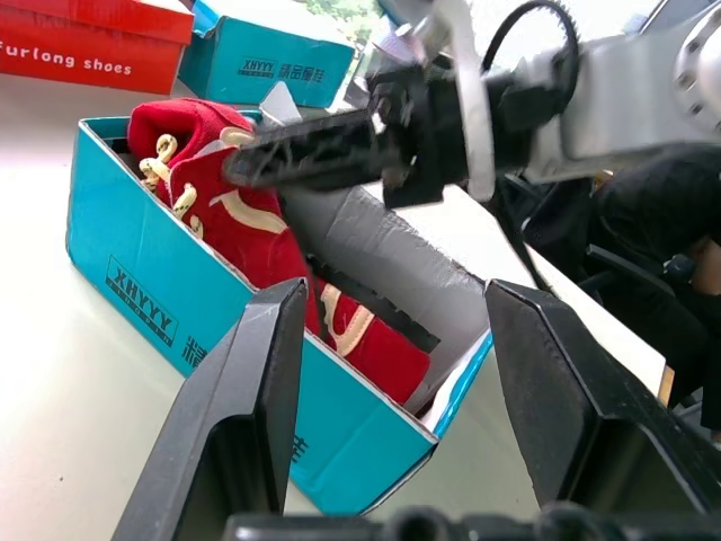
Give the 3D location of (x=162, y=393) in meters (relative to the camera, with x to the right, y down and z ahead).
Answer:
(-0.093, 0.058, 0.211)

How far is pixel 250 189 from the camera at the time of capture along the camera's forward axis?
19.9 cm

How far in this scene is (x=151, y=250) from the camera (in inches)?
7.53

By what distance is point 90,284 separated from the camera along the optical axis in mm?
230

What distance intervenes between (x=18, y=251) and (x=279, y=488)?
0.229 m

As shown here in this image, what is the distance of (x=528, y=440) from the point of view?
0.260ft

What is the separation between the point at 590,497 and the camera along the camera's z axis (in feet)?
0.211

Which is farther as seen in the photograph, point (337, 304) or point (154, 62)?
point (154, 62)

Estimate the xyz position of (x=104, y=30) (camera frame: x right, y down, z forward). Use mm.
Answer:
(-195, -184, 336)

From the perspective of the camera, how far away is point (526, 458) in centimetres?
8.0

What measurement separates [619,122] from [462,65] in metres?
0.072

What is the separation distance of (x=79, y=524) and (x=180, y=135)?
0.160 m

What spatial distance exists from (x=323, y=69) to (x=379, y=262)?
14.42 inches

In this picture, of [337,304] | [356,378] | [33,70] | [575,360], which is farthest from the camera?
[33,70]

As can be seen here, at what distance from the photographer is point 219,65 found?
0.423 metres

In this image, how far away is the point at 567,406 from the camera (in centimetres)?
6.6

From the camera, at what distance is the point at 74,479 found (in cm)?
16.8

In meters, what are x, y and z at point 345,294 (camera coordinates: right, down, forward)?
(-0.008, 0.012, 0.241)

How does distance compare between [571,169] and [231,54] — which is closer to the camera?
[571,169]

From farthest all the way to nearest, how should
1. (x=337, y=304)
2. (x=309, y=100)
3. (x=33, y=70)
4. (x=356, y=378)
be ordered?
(x=309, y=100)
(x=33, y=70)
(x=337, y=304)
(x=356, y=378)

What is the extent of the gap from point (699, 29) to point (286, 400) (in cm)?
20.1

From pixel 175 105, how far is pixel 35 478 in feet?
0.521

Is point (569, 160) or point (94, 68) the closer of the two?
point (569, 160)
